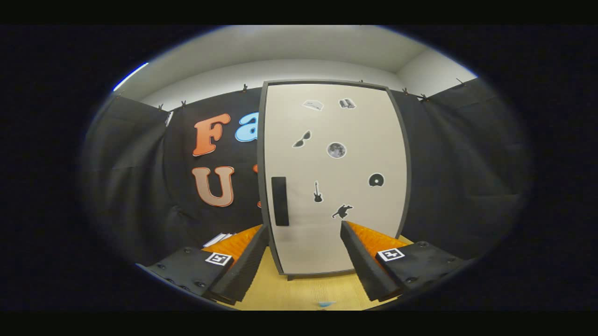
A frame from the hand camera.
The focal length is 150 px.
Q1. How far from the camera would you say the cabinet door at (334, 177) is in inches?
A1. About 13.9 inches

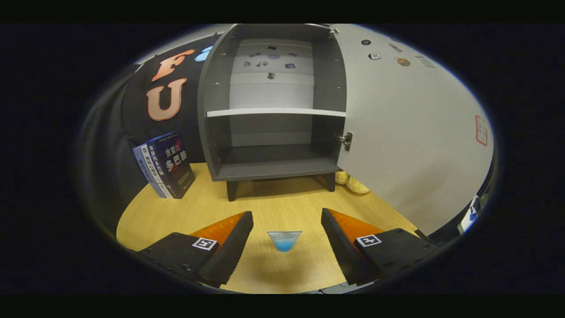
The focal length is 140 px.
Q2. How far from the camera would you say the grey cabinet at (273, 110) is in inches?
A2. About 13.8 inches

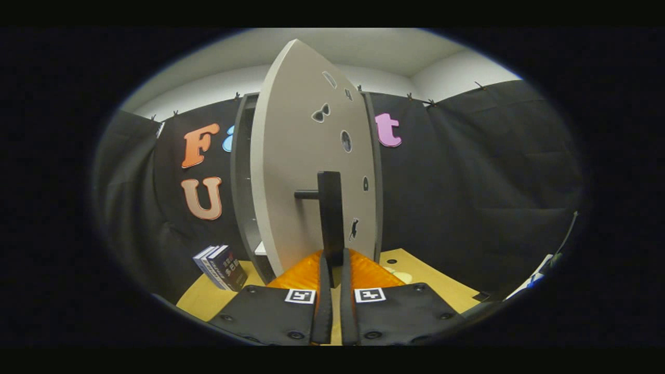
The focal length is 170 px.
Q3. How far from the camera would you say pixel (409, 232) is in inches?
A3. About 39.4 inches

